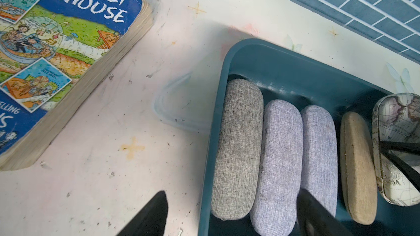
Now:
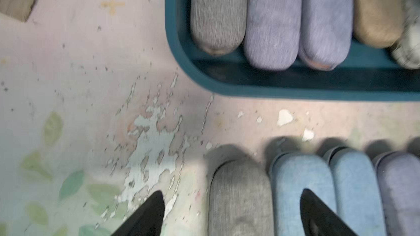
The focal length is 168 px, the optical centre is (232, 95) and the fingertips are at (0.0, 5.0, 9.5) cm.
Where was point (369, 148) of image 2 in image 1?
out of view
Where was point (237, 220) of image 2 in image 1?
out of view
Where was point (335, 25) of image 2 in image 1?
[326, 200]
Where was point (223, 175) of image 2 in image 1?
out of view
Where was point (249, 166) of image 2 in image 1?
out of view
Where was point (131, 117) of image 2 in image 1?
out of view
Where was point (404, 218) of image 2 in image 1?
out of view
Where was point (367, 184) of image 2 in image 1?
out of view
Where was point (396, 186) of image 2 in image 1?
out of view
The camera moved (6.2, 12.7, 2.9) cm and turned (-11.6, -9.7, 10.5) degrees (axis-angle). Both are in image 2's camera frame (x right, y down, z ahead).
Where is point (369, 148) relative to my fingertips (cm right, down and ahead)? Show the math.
In image 1: out of view, so can't triangulate
Depth by eye ≈ 21.2 cm
Right of the camera ≈ 17.3 cm
Down from the camera ≈ 6.3 cm
Offset = (right, down, depth) − fingertips = (17.3, 6.3, 21.2) − (0.0, 5.0, 9.5) = (17.3, 1.3, 11.7) cm
Is that point where the fingertips would close? no
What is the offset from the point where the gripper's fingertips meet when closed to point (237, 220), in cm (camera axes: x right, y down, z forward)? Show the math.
In image 1: out of view, so can't triangulate
Depth by eye ≈ 14.7 cm
Right of the camera ≈ 0.5 cm
Down from the camera ≈ 10.2 cm
Offset = (right, down, depth) − fingertips = (0.5, 10.2, 14.7) − (0.0, 5.0, 9.5) = (0.5, 5.2, 5.2) cm
Is that point where the fingertips would close? no
